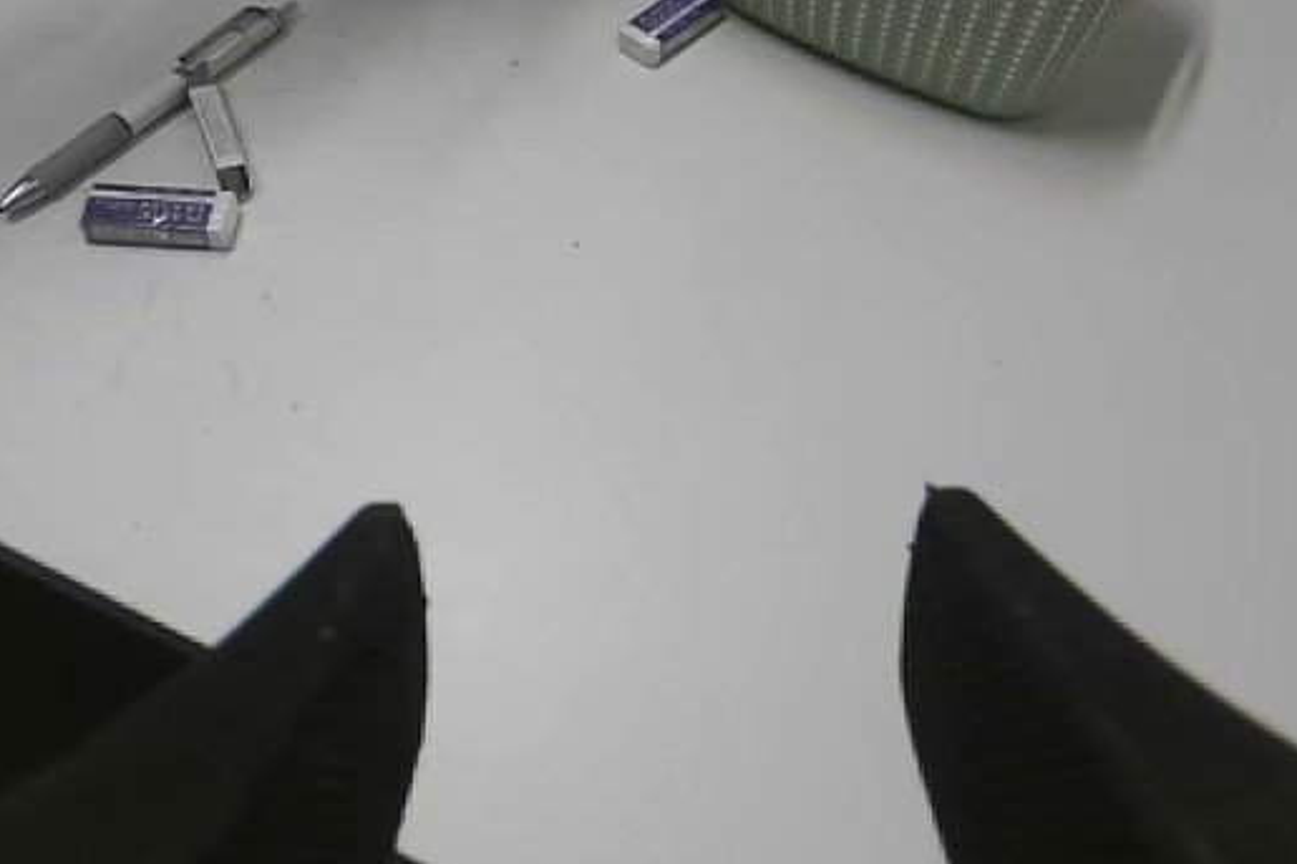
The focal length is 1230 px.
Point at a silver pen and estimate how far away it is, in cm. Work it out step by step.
Location: (253, 28)
Edge pixels: (4, 213), (290, 2)
Span in the image = √((290 - 4)² + (213 - 2)²) = 355 px
Physical span ≈ 14.3 cm
Depth = focal length × physical span / span in the image = 1230 × 14.3 / 355 = 49.5 cm
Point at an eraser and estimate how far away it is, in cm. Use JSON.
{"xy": [693, 8], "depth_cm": 52.7}
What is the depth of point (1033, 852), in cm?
8.9
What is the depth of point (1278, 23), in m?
0.572
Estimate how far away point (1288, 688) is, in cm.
36.6
